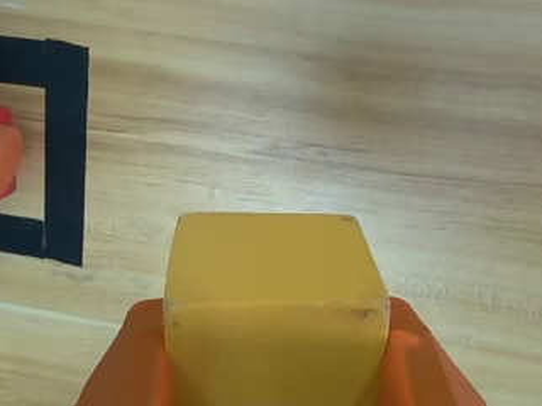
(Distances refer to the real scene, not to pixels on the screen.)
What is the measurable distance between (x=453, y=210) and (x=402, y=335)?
0.174m

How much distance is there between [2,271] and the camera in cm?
32.5

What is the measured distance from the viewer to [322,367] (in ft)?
0.402

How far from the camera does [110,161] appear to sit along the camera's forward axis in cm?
30.2

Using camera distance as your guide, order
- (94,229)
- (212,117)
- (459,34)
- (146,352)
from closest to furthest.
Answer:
(146,352) → (459,34) → (212,117) → (94,229)

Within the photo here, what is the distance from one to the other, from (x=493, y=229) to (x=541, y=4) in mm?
89

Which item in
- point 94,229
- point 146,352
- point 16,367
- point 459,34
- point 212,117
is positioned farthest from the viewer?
point 16,367

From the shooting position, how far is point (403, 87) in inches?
10.92

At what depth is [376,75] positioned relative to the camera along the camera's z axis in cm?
27.7

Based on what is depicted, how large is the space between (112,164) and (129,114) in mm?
25

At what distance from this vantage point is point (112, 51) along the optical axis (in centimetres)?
28.9

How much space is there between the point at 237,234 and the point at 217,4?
0.537ft

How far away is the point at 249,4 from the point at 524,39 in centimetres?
10.7

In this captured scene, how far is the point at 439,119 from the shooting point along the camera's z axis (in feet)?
0.915

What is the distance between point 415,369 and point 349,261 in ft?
0.087

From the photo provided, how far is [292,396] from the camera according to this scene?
0.409 feet

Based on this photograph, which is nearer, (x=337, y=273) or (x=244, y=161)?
(x=337, y=273)

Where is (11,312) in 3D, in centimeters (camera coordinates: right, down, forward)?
(-13.3, 5.6, 33.0)

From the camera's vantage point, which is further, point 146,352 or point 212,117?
point 212,117

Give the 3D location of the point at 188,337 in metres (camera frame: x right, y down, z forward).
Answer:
(-0.015, 0.025, 0.119)

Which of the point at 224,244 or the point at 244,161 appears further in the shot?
the point at 244,161

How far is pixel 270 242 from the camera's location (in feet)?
0.451

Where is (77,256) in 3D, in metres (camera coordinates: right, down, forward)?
(-0.094, 0.026, 0.317)
